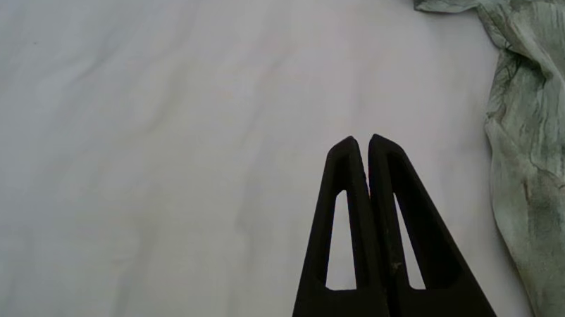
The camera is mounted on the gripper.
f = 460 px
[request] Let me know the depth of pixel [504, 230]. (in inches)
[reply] ~9.8 in
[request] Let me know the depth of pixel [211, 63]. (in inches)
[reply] ~13.5 in
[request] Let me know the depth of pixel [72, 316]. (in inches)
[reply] ~10.6 in
